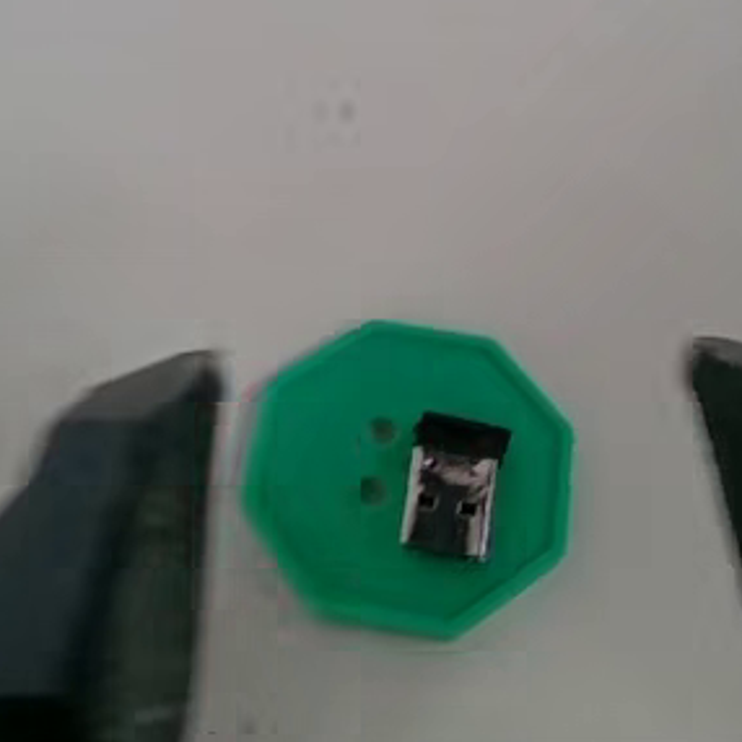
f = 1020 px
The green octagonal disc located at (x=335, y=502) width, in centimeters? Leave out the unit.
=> 4.7
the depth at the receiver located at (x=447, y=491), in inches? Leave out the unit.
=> 5.6
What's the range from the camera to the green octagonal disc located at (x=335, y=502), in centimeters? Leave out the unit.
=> 14.4
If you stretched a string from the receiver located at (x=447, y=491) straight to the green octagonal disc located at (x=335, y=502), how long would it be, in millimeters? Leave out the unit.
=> 16
